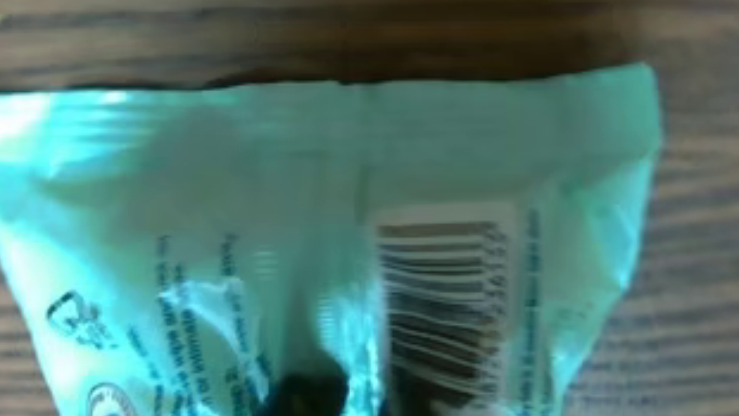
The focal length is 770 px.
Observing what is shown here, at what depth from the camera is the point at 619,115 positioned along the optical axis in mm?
92

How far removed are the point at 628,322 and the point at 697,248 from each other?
1.4 centimetres

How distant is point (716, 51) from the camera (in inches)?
3.53

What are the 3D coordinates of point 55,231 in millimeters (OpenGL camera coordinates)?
(-39, -3, -94)

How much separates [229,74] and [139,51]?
0.012 m

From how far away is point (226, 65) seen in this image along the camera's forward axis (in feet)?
0.309

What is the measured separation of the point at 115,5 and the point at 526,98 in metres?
0.051

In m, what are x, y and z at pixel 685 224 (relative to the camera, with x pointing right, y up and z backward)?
(0.041, -0.002, -0.102)

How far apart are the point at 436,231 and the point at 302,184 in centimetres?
1.7

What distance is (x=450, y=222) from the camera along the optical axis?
90 millimetres

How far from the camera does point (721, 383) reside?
0.115 m

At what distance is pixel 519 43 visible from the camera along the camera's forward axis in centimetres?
9.1

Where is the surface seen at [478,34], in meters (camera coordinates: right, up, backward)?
(0.013, 0.021, -0.090)

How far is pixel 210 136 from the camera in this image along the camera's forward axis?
94 mm

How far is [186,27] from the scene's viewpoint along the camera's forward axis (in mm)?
92

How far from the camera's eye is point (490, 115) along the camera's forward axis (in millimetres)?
91

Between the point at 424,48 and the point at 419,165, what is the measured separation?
0.014 m
